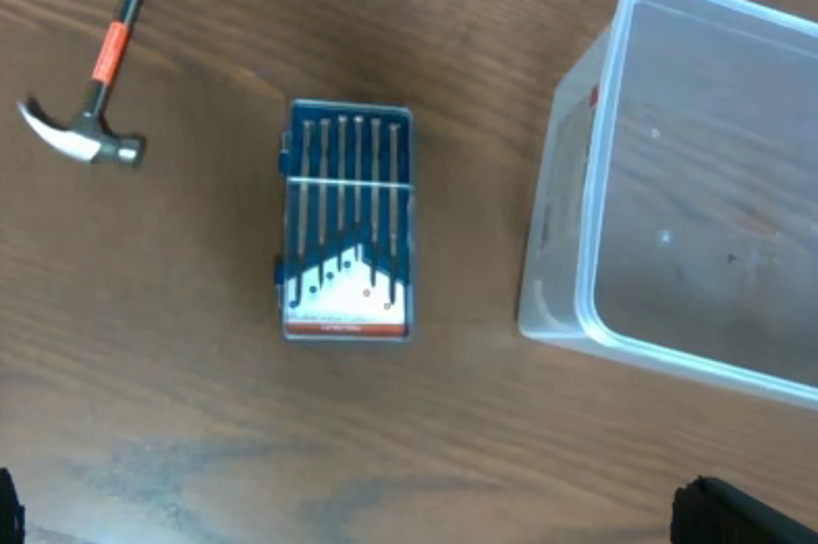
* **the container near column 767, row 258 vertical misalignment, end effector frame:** down: 10.3 cm
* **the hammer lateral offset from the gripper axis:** left: 13.7 cm
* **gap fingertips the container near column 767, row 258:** 41.5 cm
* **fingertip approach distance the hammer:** 27.5 cm
